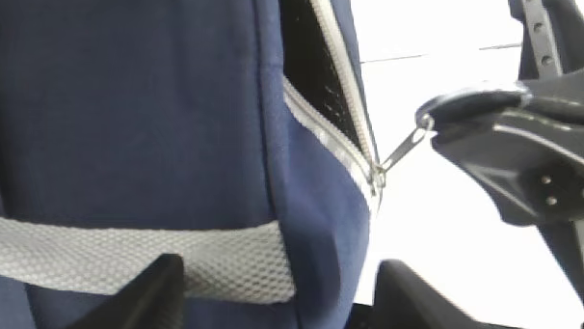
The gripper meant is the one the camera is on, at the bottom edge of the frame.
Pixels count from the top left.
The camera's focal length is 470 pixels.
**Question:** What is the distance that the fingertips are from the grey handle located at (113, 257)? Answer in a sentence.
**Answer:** The distance from the fingertips to the grey handle located at (113, 257) is 4.8 centimeters.

